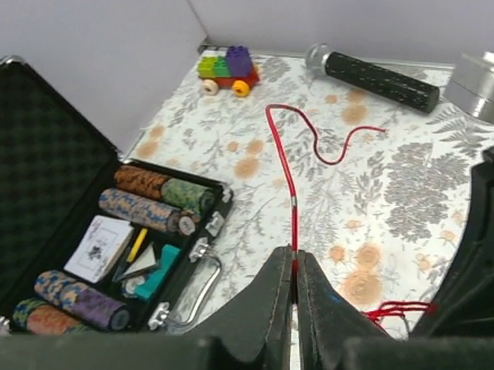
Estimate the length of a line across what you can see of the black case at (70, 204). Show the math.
True size ≈ 29.1 cm
Edge pixels: (0, 320), (109, 142)
Apparent size = √((109 − 0)² + (320 − 142)²) = 209 px
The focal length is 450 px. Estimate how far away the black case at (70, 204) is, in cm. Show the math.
Depth = focal length × true size ÷ apparent size = 450 × 29.1 ÷ 209 = 62.7 cm
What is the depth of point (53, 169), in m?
0.632
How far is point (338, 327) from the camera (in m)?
0.082
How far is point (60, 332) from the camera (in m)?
0.545
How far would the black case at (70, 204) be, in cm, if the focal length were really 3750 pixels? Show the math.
Depth = focal length × true size ÷ apparent size = 3750 × 29.1 ÷ 209 = 522.1 cm
